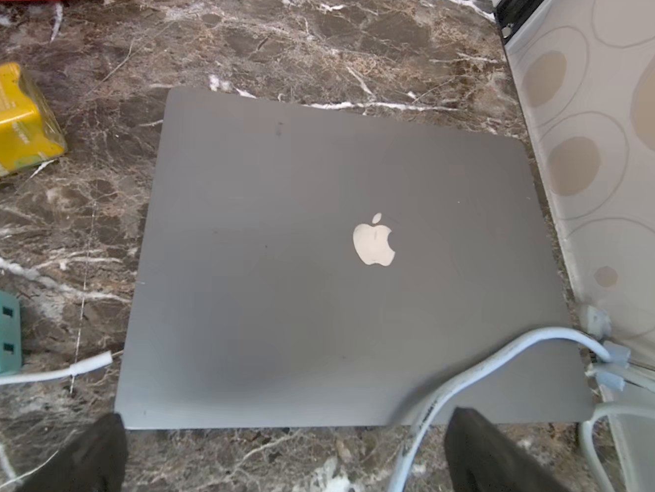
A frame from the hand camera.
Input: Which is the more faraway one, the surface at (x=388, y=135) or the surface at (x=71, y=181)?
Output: surface at (x=388, y=135)
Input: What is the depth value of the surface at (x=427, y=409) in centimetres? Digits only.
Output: 20.9
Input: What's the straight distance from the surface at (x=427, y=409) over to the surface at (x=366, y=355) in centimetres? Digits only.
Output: 4.4
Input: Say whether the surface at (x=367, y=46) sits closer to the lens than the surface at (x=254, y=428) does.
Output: no
